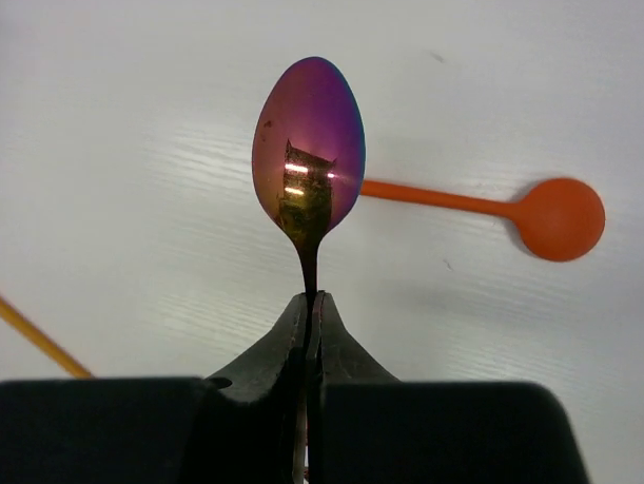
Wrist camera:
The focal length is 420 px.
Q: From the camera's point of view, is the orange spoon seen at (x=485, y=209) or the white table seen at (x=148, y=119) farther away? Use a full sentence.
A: Out of the white table seen at (x=148, y=119) and the orange spoon seen at (x=485, y=209), the one further from the camera is the white table.
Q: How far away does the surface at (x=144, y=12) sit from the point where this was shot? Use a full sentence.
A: From the lens, the surface at (x=144, y=12) is about 9.5 inches away.
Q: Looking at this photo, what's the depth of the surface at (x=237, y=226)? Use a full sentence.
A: From the lens, the surface at (x=237, y=226) is about 9.4 inches away.
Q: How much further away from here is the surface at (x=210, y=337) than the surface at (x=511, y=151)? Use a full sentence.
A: The depth gap between the surface at (x=511, y=151) and the farther surface at (x=210, y=337) is 1.5 inches.
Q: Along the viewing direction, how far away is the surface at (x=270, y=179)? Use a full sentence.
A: The z-distance from the camera to the surface at (x=270, y=179) is 4.8 inches.
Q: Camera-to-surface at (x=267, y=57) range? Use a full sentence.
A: The distance between the lens and the surface at (x=267, y=57) is 9.1 inches.
